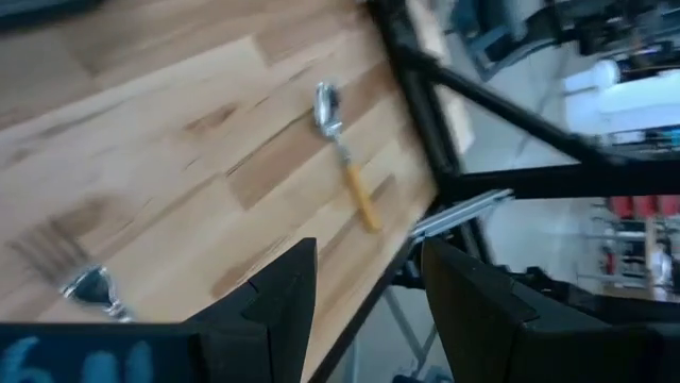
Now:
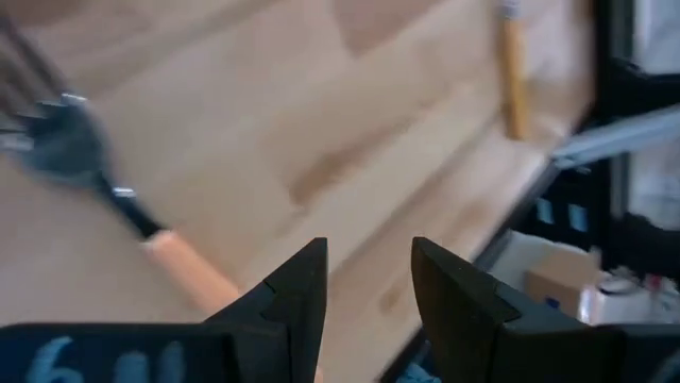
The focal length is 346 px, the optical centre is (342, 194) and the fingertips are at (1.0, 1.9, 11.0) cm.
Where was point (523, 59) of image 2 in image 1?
[364, 184]
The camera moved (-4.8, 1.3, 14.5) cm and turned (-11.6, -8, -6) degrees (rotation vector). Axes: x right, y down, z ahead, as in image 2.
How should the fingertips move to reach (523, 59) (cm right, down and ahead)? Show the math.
In image 1: (364, 184)
Lens distortion: small
Without the rotation = (364, 184) rotated by (11.6, 8, 6) degrees = (419, 117)
Shift in x = 419 − 523 = -104 px
Pixels from centre = 419 − 342 = 77 px
Depth = (focal length × move right − pixels from centre × move ahead) ÷ shift = (346 × (-4.8) − 77 × 14.5) ÷ (-104) = (-1660.8 − 1116.5) ÷ (-104) = -2777.3 ÷ (-104) = 26.7 cm
Right of the camera ≈ 14.2 cm
Down from the camera ≈ -10.6 cm
From the fingertips = (right, down, depth) − fingertips = (14.2, -10.6, 26.7) − (1.0, 1.9, 11.0) = (13.2, -12.5, 15.7) cm
Between the fingers? no
